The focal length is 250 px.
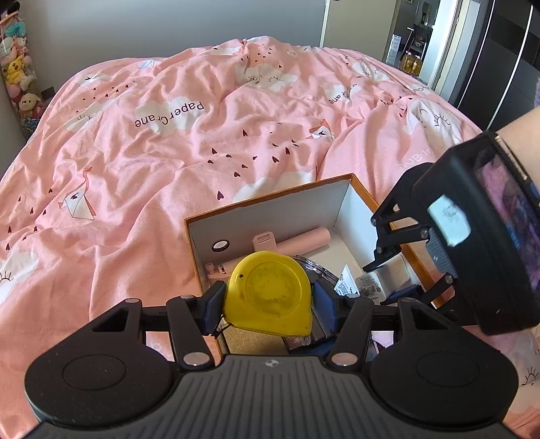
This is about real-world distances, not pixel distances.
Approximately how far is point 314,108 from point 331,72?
315 mm

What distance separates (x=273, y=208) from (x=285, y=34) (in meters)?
1.982

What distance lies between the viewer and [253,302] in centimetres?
12.9

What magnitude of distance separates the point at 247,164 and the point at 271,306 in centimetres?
33.7

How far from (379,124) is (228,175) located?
334 millimetres

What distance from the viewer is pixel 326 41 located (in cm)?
164.1

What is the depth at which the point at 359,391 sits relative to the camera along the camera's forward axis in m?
0.047

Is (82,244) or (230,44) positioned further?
(230,44)

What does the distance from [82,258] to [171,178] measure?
0.195 m

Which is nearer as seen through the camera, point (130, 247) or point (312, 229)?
point (130, 247)

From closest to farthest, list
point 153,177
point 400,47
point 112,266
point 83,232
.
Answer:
point 112,266
point 83,232
point 153,177
point 400,47

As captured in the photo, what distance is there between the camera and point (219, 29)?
4.634 ft

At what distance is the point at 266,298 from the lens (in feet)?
0.434

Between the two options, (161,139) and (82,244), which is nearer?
(82,244)

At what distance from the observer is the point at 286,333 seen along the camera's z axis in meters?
0.125

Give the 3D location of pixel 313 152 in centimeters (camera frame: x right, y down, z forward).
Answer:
(7.7, -13.5, 44.5)

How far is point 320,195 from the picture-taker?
309mm

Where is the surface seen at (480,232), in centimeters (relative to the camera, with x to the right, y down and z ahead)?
(8.9, 0.3, 8.0)

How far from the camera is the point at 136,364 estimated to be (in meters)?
0.052

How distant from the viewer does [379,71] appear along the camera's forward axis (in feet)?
2.785

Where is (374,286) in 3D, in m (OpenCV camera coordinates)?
(0.100, 0.059, 0.226)

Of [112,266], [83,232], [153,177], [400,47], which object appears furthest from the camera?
[400,47]

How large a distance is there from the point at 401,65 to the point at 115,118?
4.130 metres
